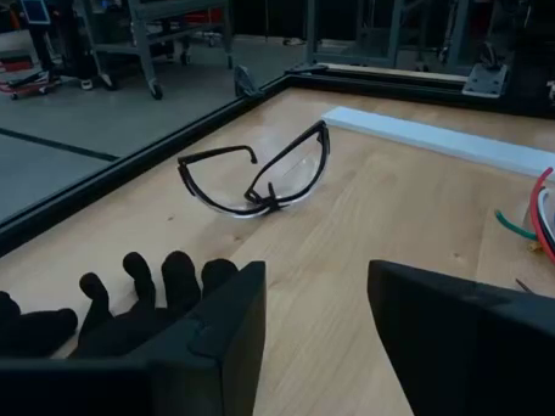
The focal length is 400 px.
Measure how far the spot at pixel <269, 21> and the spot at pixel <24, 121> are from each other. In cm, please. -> ~297.8 centimetres
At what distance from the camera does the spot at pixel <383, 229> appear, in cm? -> ~33.3 centimetres
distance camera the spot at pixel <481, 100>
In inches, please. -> ~21.8 inches
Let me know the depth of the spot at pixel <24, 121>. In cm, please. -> ~293.0 centimetres
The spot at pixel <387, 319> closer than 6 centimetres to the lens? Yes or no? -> no
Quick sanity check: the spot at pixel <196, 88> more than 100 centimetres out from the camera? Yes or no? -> yes
